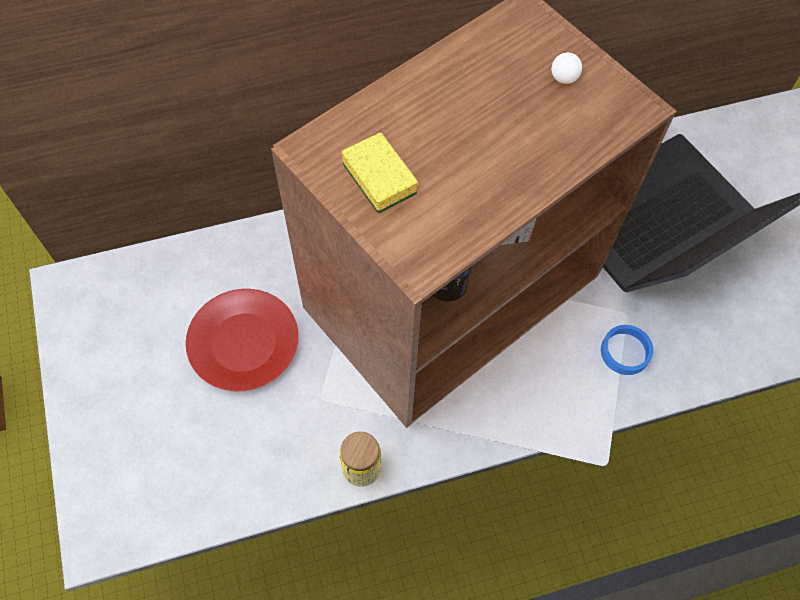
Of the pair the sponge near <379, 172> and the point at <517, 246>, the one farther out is the point at <517, 246>.
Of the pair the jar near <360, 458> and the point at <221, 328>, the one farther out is the point at <221, 328>.
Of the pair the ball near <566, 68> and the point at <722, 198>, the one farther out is the point at <722, 198>.
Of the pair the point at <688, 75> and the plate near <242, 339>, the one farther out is the point at <688, 75>.
